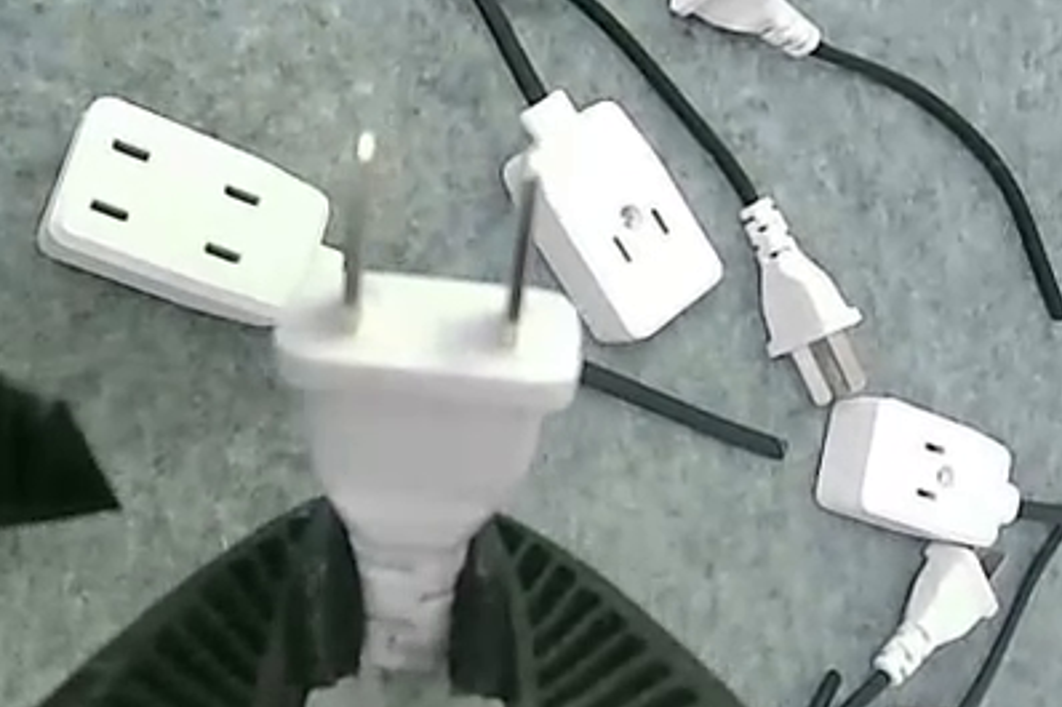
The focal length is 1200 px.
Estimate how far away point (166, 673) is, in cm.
10.3
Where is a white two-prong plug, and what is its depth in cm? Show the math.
Pixel: (430, 380)
Opposite edges: (277, 347), (528, 465)
Apparent span = sqrt((528 - 277)^2 + (465 - 347)^2) = 277 px
Actual span ≈ 2.6 cm
Depth = focal length * actual span / apparent span = 1200 * 2.6 / 277 = 11.3 cm
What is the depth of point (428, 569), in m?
0.129
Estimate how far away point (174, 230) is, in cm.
22.3
